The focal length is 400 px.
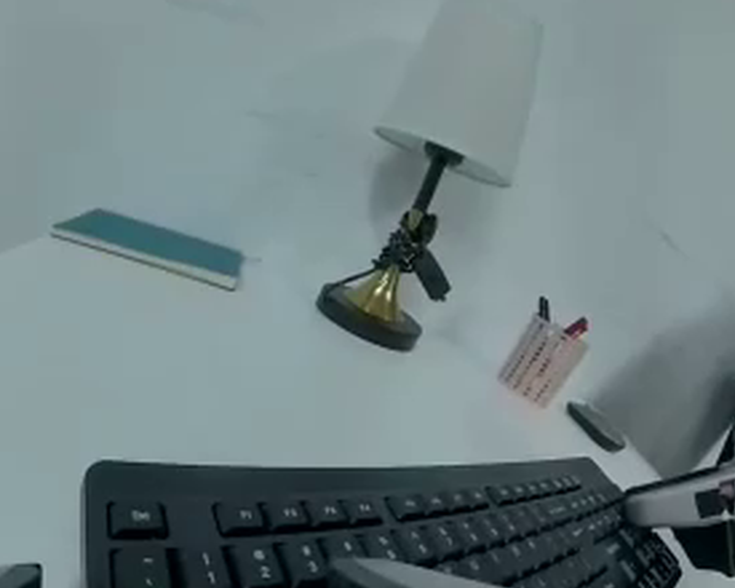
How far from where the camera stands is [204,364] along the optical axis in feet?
0.83

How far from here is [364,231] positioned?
1.906ft

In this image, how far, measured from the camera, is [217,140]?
0.50 meters

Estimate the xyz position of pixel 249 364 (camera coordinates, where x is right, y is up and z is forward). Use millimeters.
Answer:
(-84, -51, 285)

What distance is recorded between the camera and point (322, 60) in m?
0.50

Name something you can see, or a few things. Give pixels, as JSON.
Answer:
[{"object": "keyboard", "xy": [477, 525]}]

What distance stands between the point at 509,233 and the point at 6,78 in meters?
0.75

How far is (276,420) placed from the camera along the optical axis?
0.24m

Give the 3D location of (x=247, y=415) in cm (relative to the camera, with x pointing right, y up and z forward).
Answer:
(-6.9, -7.3, 22.7)

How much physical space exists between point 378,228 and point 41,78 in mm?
512

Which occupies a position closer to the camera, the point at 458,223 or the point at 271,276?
the point at 271,276

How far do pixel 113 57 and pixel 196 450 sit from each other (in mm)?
526

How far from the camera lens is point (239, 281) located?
0.45 metres

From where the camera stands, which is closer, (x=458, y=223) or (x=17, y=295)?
(x=17, y=295)

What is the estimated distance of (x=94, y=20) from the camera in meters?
0.41

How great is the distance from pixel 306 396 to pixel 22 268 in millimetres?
261

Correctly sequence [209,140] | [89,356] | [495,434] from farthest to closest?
[209,140]
[495,434]
[89,356]

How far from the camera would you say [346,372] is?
354mm
